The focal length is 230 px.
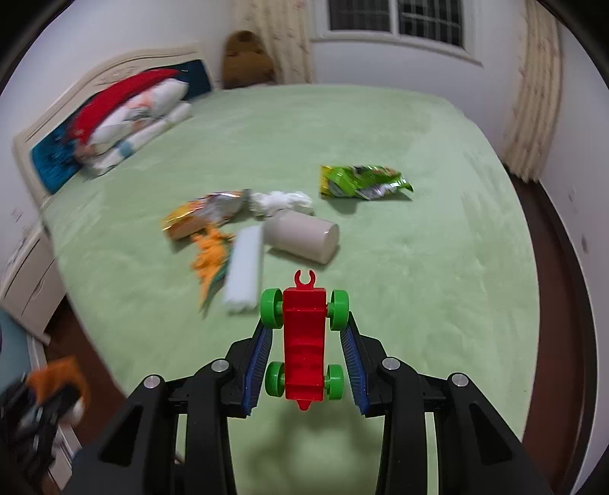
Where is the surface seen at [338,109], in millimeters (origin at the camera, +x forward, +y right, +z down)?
(715, 117, -566)

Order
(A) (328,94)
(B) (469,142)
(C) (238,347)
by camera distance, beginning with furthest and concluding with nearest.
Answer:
(A) (328,94)
(B) (469,142)
(C) (238,347)

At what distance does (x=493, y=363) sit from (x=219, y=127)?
99.6 cm

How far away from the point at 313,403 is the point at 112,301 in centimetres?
30.8

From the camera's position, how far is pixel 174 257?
29.3cm

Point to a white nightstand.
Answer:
[27, 282]

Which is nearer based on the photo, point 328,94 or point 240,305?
point 240,305

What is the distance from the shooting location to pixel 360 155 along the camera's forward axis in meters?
0.440

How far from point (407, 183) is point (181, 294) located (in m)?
0.346

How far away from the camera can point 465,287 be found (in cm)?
22.0

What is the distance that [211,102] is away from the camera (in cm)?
125.9

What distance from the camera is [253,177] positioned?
416mm

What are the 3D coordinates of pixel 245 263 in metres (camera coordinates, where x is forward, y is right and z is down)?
(0.248, -0.066, -0.001)

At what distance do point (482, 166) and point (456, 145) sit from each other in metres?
0.115

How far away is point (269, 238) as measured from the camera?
0.265m

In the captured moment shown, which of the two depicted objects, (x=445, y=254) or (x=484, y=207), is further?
(x=484, y=207)

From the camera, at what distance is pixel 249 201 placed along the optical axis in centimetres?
31.9

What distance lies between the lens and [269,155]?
0.475 m
